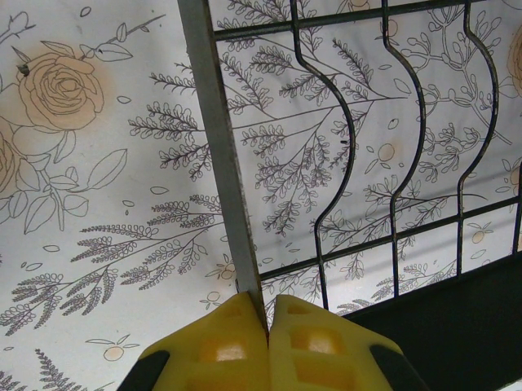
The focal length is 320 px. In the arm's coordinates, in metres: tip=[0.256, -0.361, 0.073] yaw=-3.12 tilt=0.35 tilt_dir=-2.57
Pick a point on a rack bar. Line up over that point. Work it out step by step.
Rack bar: pixel (238, 32)
Where the gripper would land: (231, 240)
Offset right in the image ~ 0.006 m
Offset up in the image ~ 0.087 m
Image right, in the arm's axes = (cos(yaw), sin(yaw)) = (cos(-3.12), sin(-3.12)) = (-1.000, -0.022)
Image up, in the arm's axes = (-sin(yaw), cos(yaw)) = (0.022, -1.000)
Move = offset right * image right + offset up * image up = 0.006 * (-1.000, -0.022) + 0.087 * (0.022, -1.000) = (-0.004, -0.087) m
Target = tip + move = (0.256, -0.361) + (-0.004, -0.087) = (0.252, -0.448) m
Distance to move = sqrt((-0.004)**2 + (-0.087)**2) = 0.087 m
Already lined up (within 0.02 m)? 0.087 >= 0.02, so no
